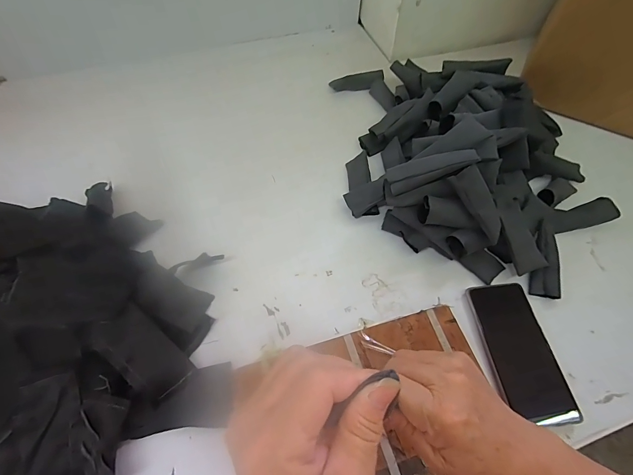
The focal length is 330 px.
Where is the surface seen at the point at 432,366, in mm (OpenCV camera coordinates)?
(79, 88, 226)

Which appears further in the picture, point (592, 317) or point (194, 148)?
point (194, 148)

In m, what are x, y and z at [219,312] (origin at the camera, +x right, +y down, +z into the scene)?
(-0.122, 0.095, 0.420)

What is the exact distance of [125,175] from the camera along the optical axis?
549mm

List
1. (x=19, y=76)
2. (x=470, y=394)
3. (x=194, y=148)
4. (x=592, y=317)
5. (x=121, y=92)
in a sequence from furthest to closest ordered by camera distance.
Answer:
(x=121, y=92) > (x=19, y=76) > (x=194, y=148) > (x=592, y=317) > (x=470, y=394)

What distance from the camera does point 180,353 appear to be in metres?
0.380

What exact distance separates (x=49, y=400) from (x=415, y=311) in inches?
16.00

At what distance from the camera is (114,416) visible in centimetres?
32.3

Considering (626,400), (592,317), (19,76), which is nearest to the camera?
(626,400)

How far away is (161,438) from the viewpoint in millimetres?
353

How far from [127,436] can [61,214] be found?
292 millimetres

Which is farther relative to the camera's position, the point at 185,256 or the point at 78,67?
the point at 78,67

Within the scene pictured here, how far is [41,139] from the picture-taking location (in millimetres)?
706

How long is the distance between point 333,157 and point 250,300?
286 mm

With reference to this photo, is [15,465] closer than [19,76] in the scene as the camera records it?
Yes

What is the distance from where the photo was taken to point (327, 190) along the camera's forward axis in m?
0.520

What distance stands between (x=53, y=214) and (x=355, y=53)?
2.055 ft

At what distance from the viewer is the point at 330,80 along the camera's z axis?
676 millimetres

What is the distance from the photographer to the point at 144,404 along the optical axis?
342 mm

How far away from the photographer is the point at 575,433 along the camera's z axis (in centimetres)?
35.7

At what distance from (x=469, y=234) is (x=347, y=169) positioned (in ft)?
0.722

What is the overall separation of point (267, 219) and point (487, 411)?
368mm

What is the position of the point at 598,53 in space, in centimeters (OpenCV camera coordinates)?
(51.7, -33.7, 60.8)
